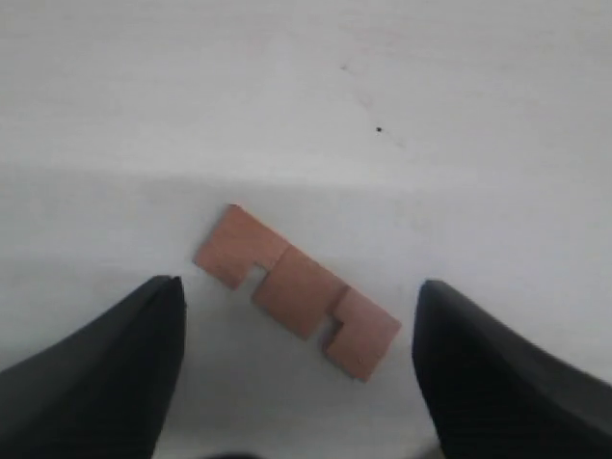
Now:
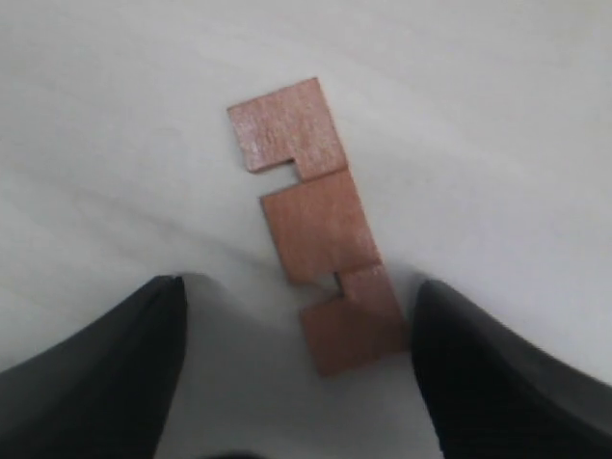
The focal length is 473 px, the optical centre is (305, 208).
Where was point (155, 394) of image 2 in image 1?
on the gripper
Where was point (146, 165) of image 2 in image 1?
out of view
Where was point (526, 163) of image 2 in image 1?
[267, 154]
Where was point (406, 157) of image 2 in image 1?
[183, 176]
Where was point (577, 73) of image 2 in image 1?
[281, 85]
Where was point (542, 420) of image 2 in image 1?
on the gripper
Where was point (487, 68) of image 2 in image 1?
[219, 98]
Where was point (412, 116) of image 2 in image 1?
[178, 146]
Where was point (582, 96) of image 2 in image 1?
[289, 99]
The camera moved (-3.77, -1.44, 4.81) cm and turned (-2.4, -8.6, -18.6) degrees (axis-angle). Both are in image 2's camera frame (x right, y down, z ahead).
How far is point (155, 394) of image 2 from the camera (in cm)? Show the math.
In image 1: it moves with the camera, so can't triangulate
Estimated depth ≈ 10.0 cm
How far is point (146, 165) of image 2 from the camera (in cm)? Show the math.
In image 1: out of view, so can't triangulate
Estimated depth ≈ 12.8 cm
